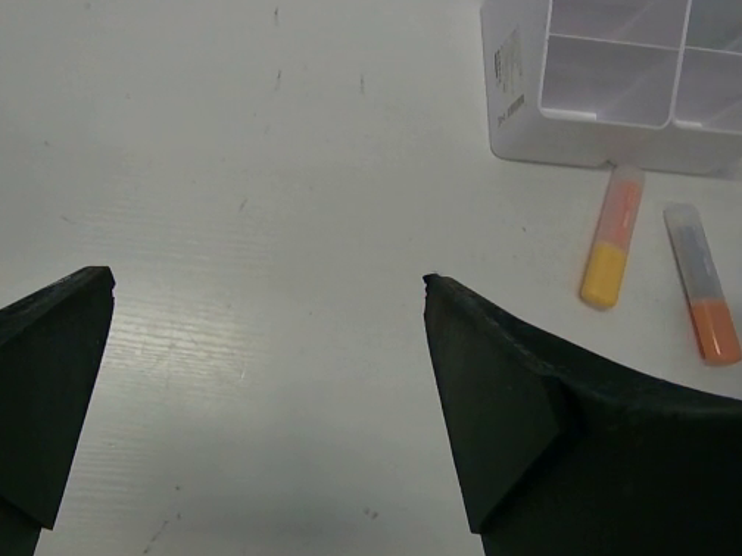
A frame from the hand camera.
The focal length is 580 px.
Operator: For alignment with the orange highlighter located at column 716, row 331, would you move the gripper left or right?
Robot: Right
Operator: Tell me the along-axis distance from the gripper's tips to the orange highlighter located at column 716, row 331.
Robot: 11.3 cm
